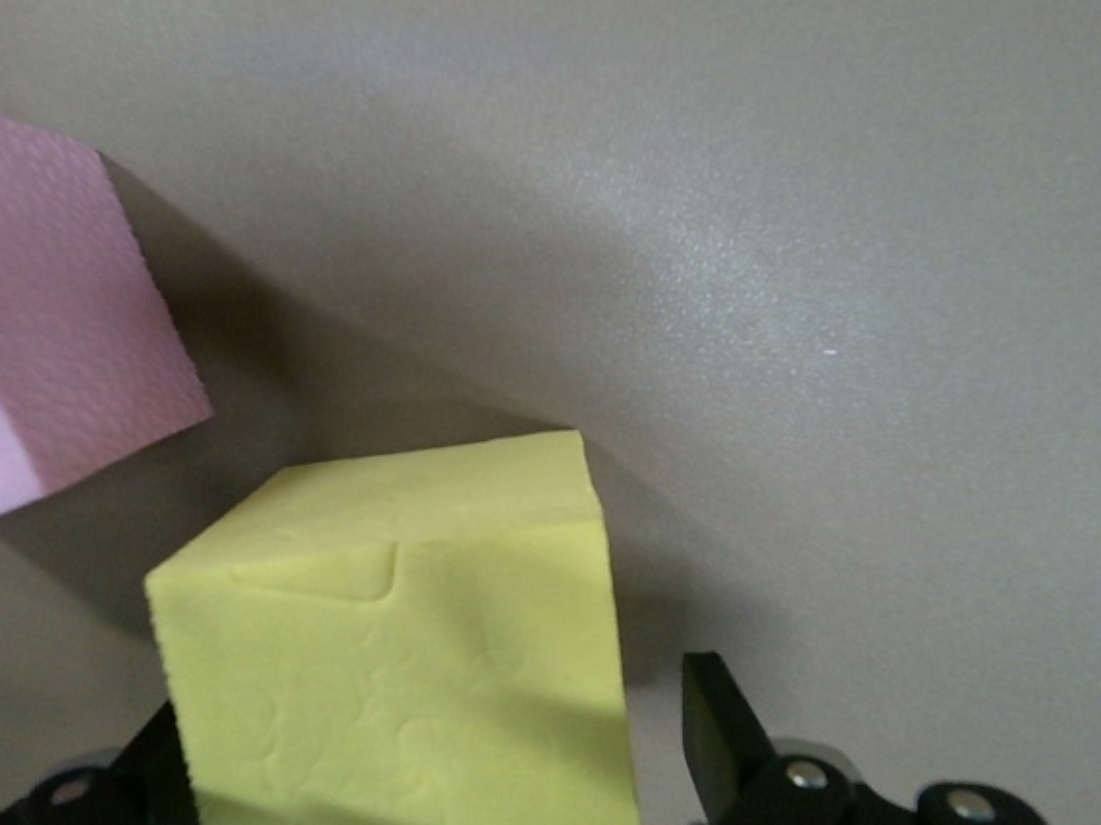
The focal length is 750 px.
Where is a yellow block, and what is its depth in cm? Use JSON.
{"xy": [386, 633], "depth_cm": 9.7}
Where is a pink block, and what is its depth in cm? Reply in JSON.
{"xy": [39, 361], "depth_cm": 10.9}
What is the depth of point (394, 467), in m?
0.14
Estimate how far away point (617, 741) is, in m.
0.10
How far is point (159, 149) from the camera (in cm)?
14.7
